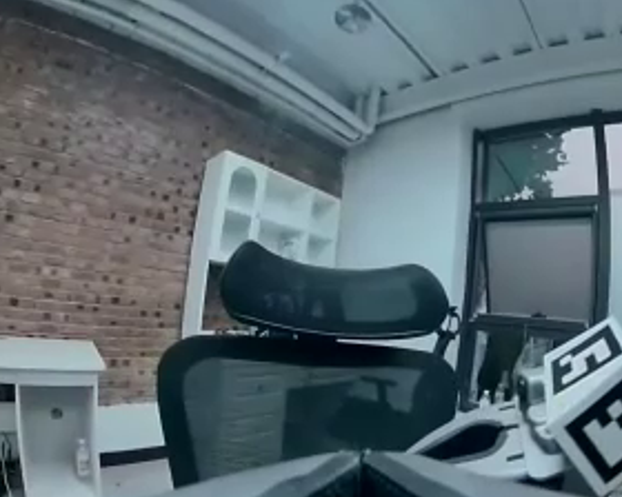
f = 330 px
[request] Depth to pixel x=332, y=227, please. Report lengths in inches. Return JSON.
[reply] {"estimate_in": 96.4}
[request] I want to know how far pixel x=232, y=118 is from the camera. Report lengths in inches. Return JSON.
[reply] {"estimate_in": 88.8}
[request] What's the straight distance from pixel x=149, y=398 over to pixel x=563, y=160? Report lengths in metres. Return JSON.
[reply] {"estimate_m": 3.059}
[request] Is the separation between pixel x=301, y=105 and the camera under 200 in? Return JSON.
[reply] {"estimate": true}
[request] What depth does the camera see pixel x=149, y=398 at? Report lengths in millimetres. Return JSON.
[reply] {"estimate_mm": 1796}
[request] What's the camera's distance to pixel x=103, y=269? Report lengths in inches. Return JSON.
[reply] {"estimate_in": 67.0}
